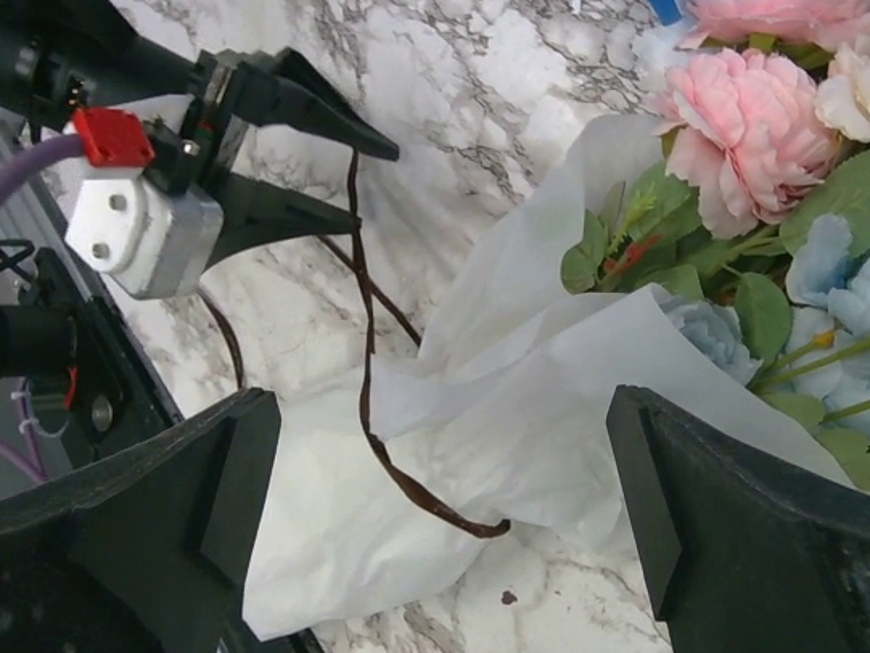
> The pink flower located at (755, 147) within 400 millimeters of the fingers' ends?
yep
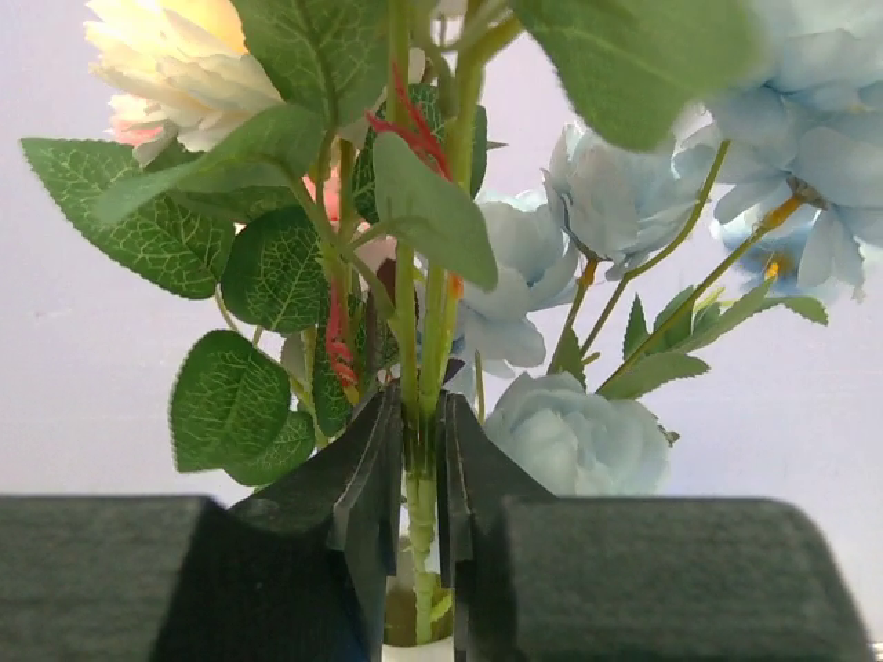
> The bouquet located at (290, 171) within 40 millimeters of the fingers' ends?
nope
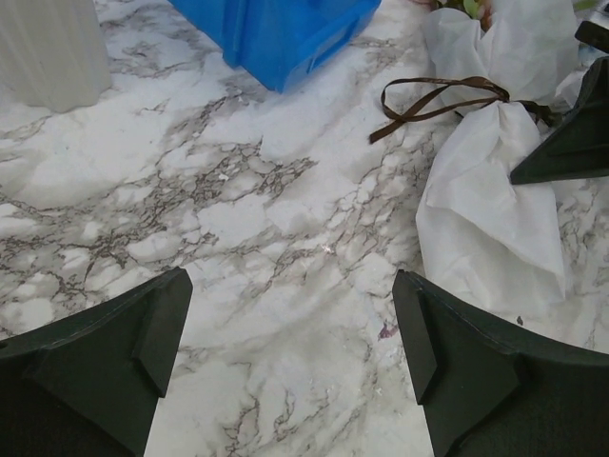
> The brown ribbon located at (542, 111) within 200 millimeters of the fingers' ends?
nope
